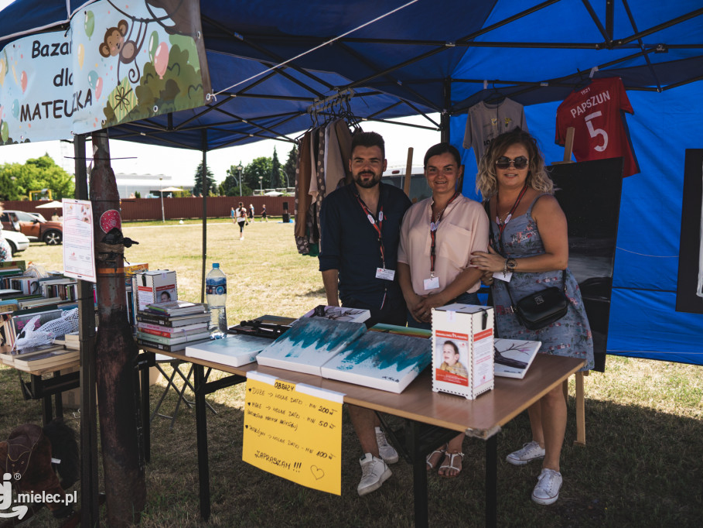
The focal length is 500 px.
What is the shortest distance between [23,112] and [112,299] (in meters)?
0.89

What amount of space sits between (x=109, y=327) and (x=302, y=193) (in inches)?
69.6

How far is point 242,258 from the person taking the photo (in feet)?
41.3

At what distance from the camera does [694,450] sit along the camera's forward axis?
3.02 m

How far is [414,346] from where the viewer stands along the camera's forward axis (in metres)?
1.83

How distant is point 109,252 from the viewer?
84.5 inches

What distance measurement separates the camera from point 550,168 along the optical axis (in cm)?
334

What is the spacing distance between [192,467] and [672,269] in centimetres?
409

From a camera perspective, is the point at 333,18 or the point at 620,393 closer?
the point at 333,18

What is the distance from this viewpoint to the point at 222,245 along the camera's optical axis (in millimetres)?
16086

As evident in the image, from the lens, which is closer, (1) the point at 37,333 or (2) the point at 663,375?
(1) the point at 37,333

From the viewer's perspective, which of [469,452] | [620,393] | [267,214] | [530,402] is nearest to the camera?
[530,402]

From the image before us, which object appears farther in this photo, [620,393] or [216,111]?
[216,111]

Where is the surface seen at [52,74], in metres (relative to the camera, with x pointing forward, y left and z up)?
(2.03, 1.24, 0.78)

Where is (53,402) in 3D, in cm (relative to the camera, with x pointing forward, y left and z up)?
(393, 238, -110)

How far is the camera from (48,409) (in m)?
2.93

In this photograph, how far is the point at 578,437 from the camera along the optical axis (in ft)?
10.2

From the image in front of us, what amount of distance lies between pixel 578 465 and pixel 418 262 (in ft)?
5.10

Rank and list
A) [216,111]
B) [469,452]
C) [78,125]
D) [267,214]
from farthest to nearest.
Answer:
[267,214] → [216,111] → [469,452] → [78,125]

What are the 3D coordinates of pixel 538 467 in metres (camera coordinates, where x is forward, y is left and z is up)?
(2.83, -1.05, -1.14)

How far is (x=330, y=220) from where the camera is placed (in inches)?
103

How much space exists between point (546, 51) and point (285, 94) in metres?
2.15

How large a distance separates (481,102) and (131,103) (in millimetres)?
3177
